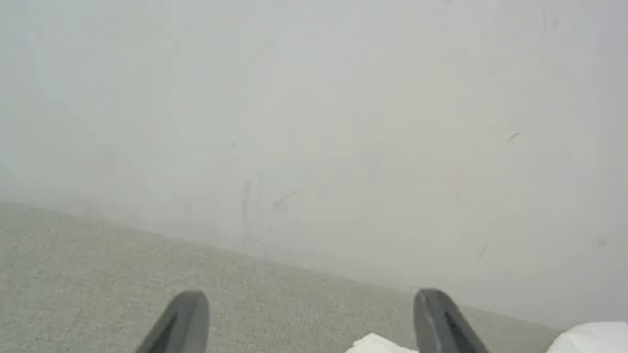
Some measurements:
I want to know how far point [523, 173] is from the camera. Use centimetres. Point [523, 173] sits about 53.5 cm away.
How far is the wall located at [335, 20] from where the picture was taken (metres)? Roughly 0.473 m from the viewpoint.
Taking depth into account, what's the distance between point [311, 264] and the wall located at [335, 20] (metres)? They're about 0.258 m apart.
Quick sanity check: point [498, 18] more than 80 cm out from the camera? no
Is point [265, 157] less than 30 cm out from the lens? no
